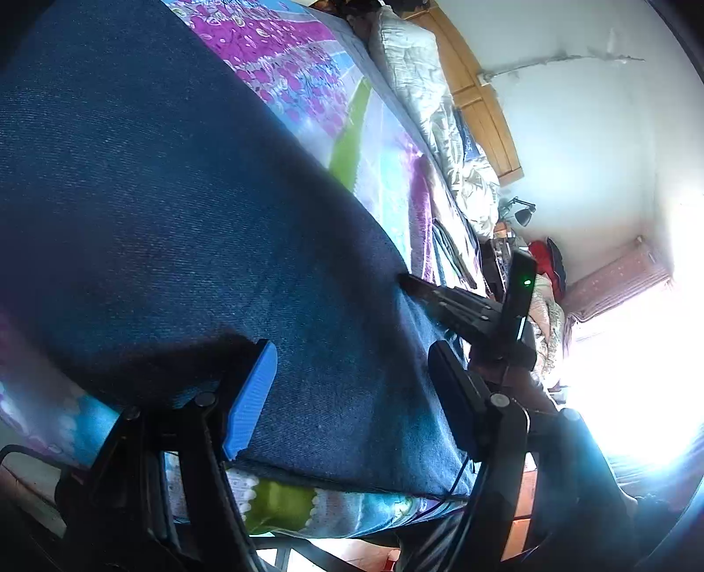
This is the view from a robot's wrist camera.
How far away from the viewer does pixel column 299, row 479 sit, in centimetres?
11.5
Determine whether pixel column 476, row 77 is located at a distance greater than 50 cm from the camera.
yep
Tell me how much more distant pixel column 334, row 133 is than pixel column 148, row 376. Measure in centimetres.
22.3
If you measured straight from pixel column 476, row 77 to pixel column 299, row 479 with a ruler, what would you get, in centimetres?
203.0
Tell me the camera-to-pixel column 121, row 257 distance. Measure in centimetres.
7.7
